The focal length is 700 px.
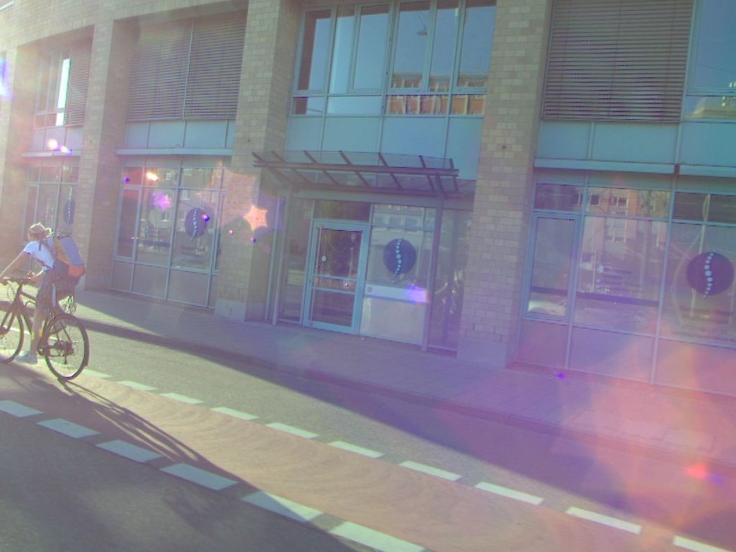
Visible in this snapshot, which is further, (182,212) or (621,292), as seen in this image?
(182,212)

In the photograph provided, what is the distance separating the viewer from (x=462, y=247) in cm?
1365

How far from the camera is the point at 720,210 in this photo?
14.5 metres

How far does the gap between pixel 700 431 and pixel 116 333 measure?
356 inches

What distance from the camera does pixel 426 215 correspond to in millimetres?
13948

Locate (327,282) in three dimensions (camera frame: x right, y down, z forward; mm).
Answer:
(-1100, 162, 18164)

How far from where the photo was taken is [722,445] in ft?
28.1

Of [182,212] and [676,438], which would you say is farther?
[182,212]

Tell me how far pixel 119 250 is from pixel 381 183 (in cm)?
798

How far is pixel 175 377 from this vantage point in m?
8.63

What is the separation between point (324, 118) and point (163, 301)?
19.9ft

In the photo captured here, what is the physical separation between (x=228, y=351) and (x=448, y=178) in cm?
543

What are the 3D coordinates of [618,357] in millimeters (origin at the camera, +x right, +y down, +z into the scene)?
(4307, 1345, 12611)

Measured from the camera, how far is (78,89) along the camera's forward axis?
19.5 m

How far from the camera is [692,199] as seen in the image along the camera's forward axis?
13.4 meters

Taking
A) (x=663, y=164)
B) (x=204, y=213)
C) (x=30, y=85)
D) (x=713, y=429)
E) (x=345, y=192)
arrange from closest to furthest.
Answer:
(x=713, y=429), (x=663, y=164), (x=345, y=192), (x=204, y=213), (x=30, y=85)

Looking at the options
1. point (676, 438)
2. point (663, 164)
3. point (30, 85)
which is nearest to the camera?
point (676, 438)

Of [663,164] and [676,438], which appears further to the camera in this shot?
[663,164]

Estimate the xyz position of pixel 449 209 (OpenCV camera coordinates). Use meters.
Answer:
(1.52, -1.24, 13.60)

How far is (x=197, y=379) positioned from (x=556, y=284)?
281 inches

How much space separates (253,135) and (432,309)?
5331mm

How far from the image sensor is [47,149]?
20.7m

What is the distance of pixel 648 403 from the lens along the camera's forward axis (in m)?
10.7
